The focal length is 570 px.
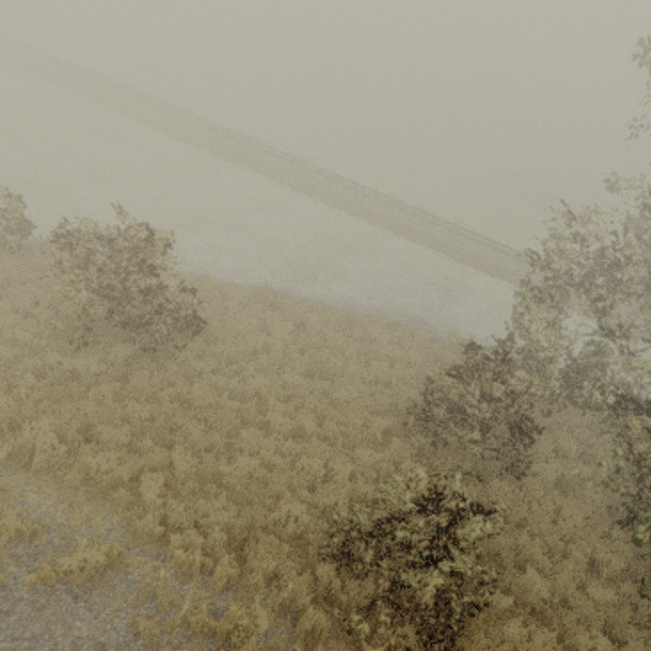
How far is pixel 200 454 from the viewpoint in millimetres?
12145

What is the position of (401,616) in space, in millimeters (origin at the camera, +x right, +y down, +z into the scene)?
(1304, 4603, 9832)

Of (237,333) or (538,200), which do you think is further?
(538,200)

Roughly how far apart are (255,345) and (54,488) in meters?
6.33

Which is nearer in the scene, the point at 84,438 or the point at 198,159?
the point at 84,438

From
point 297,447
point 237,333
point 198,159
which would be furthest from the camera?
point 198,159

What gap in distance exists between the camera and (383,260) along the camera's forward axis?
27.3 meters

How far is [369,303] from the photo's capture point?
2200 cm

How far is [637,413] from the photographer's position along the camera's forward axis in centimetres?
1129

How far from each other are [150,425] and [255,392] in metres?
2.99

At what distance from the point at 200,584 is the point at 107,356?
599 centimetres

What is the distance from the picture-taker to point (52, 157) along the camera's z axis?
2611 centimetres

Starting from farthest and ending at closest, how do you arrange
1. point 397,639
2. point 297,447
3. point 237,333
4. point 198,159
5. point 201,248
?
point 198,159
point 201,248
point 237,333
point 297,447
point 397,639

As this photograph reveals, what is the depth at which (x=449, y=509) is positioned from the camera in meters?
8.96

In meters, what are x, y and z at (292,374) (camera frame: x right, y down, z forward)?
(-0.73, 1.12, 14.79)

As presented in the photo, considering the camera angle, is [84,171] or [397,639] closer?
[397,639]

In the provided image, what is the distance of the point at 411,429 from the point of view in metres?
14.3

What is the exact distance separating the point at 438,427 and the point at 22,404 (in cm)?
905

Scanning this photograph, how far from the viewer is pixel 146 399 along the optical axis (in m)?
13.4

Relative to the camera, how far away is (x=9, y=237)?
59.3 feet
